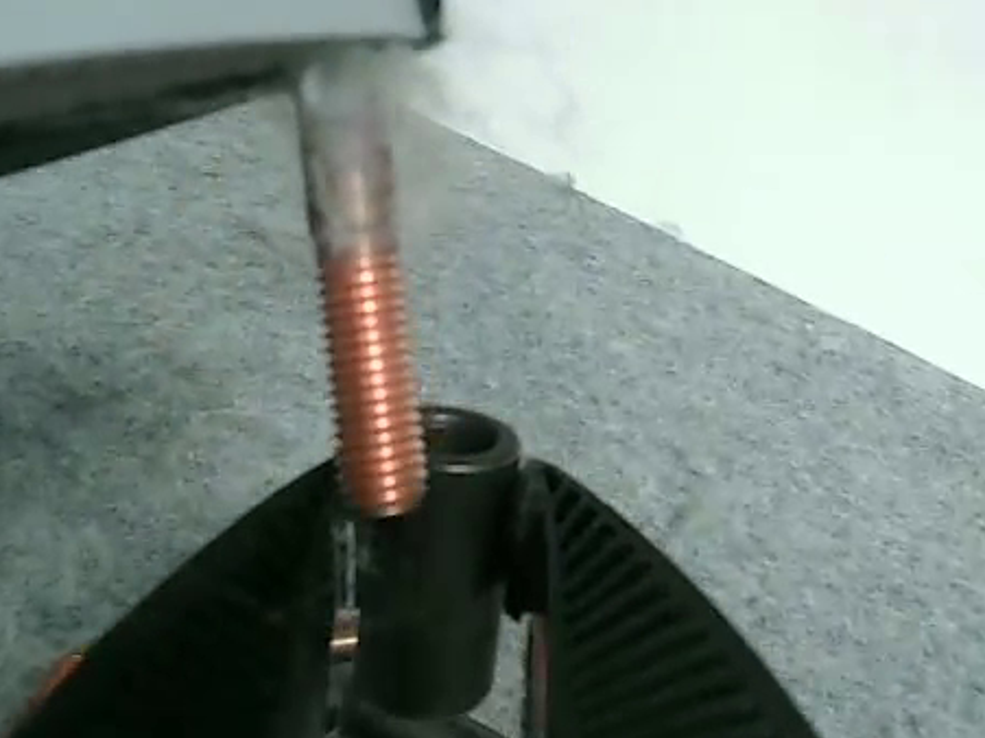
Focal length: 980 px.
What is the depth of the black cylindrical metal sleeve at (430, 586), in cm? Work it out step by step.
Real size ~ 3.9 cm
Edge pixels: (416, 716), (450, 410)
Size in the image = sqrt((450 - 416)**2 + (716 - 410)**2) = 308 px
Depth = focal length * real size / size in the image = 980 * 3.9 / 308 = 12.4 cm
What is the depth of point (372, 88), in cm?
11.2
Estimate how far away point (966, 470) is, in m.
0.39
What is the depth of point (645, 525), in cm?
31.7
